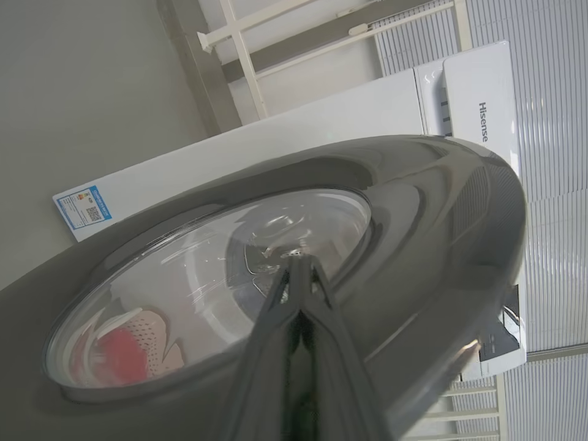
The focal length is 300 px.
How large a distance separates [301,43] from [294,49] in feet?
0.10

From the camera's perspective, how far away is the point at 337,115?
1.383 feet

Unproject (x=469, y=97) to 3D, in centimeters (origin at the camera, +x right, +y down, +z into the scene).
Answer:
(23.9, -16.7, 39.2)

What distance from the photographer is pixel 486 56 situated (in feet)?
1.21

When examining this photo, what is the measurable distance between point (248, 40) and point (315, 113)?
85.7cm

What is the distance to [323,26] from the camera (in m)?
1.02

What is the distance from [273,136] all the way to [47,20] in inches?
25.44

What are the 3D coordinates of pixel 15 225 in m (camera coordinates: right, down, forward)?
(-0.506, 0.009, 0.533)

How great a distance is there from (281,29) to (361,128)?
0.84 metres

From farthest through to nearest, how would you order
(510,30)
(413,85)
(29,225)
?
(510,30) > (29,225) > (413,85)

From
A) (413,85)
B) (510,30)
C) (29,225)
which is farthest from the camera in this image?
(510,30)

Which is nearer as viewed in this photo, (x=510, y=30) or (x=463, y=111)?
(x=463, y=111)

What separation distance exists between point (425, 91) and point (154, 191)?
0.45m

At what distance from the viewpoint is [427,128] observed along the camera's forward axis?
0.42 metres

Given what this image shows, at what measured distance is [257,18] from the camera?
0.93 meters

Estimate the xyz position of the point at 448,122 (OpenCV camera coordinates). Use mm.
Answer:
(223, -143, 422)

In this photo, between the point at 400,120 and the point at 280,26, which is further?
the point at 280,26

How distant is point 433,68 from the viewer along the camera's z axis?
0.39 metres

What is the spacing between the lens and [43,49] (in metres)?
0.62

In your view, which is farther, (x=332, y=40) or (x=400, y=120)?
(x=332, y=40)

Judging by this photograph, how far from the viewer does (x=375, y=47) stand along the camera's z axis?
1.02m

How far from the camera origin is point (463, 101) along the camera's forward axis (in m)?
0.40

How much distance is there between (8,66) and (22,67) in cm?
2.6
